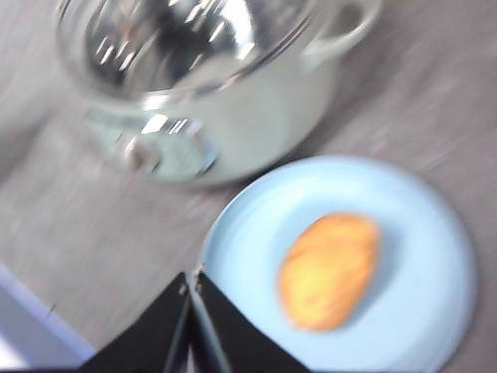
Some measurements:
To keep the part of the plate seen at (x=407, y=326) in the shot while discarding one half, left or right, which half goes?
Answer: Left
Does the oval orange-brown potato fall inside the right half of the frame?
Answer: Yes
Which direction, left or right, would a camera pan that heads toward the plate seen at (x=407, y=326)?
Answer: Right
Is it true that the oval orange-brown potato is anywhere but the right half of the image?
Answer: No
